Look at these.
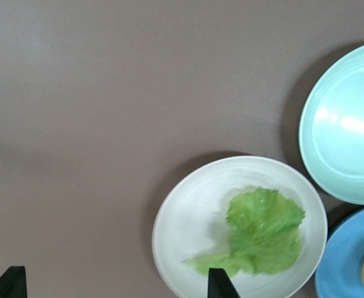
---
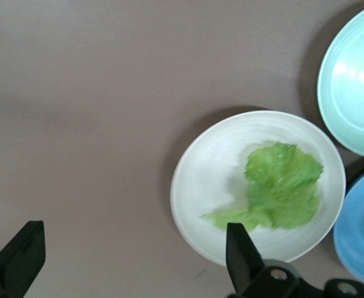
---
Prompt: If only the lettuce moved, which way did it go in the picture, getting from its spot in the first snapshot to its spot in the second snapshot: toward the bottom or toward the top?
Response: toward the top

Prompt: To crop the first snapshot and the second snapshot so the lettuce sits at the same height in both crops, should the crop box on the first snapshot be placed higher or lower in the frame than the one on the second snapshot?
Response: lower

